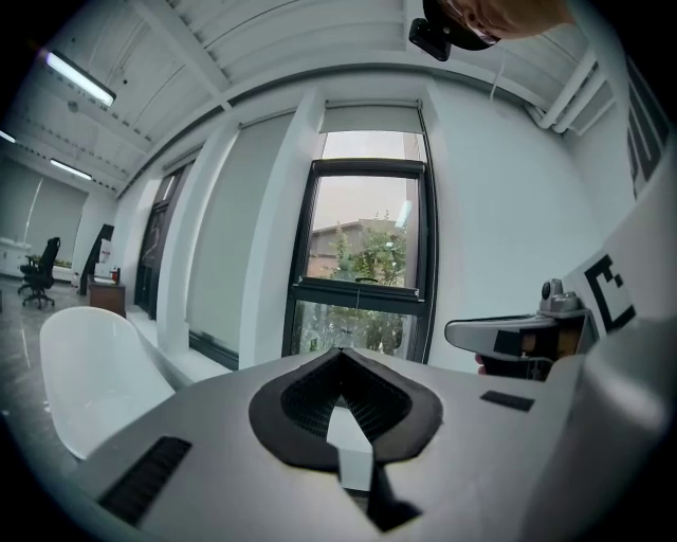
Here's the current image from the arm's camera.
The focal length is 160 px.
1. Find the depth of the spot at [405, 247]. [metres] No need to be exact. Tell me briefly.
Approximately 0.87 metres.
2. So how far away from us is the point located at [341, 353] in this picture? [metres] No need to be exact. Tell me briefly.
About 0.10 metres.
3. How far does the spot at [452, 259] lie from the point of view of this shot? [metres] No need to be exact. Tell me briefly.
Around 0.60 metres.
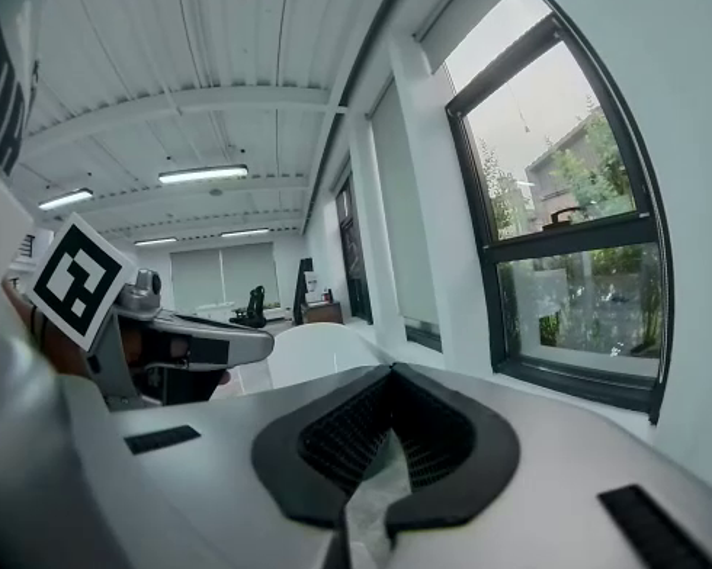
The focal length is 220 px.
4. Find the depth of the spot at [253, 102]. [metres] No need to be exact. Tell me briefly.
Approximately 1.58 metres.
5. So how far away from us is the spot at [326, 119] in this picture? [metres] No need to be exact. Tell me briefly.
About 1.96 metres.
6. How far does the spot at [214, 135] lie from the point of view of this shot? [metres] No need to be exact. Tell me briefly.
Around 2.15 metres.
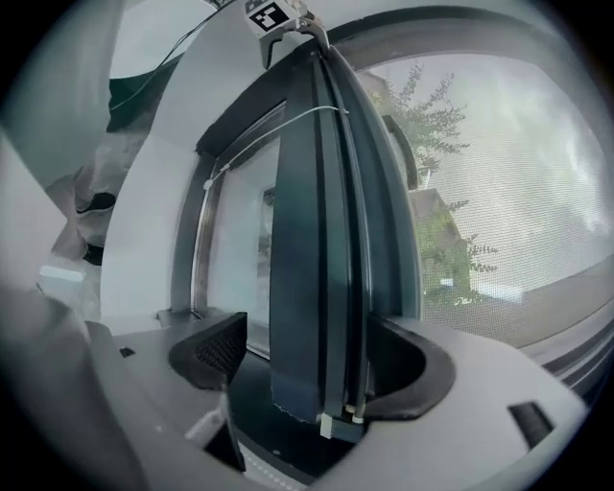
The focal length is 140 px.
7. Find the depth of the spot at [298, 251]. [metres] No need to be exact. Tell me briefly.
Approximately 0.14 metres.
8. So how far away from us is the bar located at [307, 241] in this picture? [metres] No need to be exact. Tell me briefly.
About 0.13 metres.
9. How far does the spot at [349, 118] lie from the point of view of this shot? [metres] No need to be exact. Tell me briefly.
Around 0.13 metres.
